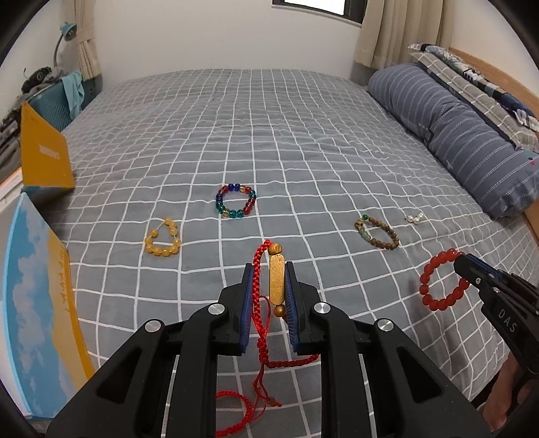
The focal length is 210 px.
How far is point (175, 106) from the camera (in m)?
0.577
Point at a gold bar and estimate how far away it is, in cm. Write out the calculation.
Location: (276, 260)
Opposite edges: (276, 305), (277, 254)
Size in the image = sqrt((277 - 276)^2 + (305 - 254)^2) = 51 px
Physical size: about 2.8 cm
Depth = focal length * physical size / size in the image = 210 * 2.8 / 51 = 11.5 cm
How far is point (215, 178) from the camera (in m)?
0.319
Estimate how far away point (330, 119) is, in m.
0.582
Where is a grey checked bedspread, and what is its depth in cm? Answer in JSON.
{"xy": [154, 148], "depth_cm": 38.5}
